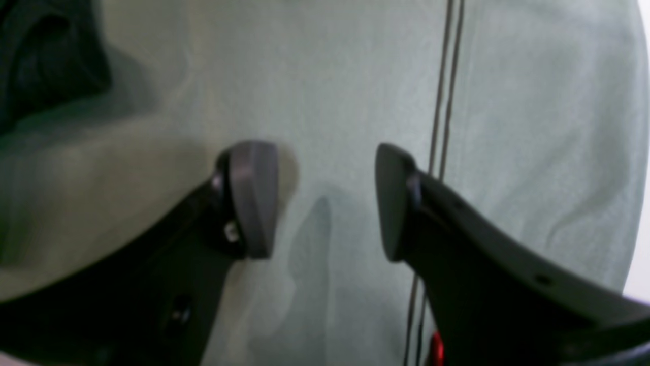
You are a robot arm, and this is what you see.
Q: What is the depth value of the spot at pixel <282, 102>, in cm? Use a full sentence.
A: The spot at pixel <282, 102> lies at roughly 14.5 cm from the camera.
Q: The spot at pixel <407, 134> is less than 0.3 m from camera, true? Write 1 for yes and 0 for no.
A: 1
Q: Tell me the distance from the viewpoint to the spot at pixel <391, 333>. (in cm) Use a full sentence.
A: The spot at pixel <391, 333> is at a depth of 18.0 cm.
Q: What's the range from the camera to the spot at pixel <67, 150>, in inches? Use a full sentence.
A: The spot at pixel <67, 150> lies at roughly 5.0 in from the camera.
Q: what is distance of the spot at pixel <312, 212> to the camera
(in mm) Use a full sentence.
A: In camera coordinates, the spot at pixel <312, 212> has a depth of 157 mm.
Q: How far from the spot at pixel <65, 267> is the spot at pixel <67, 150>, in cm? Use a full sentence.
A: The estimated distance from the spot at pixel <65, 267> to the spot at pixel <67, 150> is 5.6 cm.
